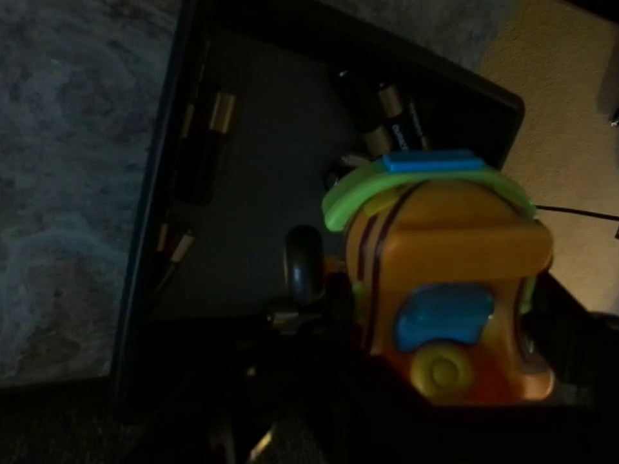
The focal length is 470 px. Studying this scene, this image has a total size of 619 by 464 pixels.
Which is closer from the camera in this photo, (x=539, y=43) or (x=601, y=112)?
(x=539, y=43)

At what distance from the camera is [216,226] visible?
0.753ft

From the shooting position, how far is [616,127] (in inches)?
55.56

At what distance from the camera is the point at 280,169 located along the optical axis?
0.759 ft

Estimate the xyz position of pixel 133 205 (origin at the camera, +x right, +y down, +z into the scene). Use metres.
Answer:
(-0.074, -0.011, 0.208)

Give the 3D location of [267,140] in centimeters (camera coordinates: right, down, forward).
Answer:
(-1.9, -4.2, 22.2)

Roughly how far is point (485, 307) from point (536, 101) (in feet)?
3.968

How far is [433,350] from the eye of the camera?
0.471 feet

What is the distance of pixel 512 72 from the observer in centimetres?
108.1

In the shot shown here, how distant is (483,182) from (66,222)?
16.0 centimetres

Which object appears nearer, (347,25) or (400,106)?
(347,25)

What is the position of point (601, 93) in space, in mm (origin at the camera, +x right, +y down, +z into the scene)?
(836, -399, 1287)

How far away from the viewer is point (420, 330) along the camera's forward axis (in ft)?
0.468

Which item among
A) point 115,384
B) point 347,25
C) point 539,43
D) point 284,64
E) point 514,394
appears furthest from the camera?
point 539,43

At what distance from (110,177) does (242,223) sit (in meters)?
0.063

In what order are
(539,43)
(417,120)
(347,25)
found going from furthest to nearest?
(539,43)
(417,120)
(347,25)

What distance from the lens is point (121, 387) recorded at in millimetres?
190

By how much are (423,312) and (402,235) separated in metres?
0.025

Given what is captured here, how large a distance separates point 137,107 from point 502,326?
157 millimetres

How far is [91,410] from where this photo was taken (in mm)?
222

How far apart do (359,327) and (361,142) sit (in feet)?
0.405

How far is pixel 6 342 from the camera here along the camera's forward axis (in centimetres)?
20.9

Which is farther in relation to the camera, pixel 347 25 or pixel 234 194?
pixel 234 194
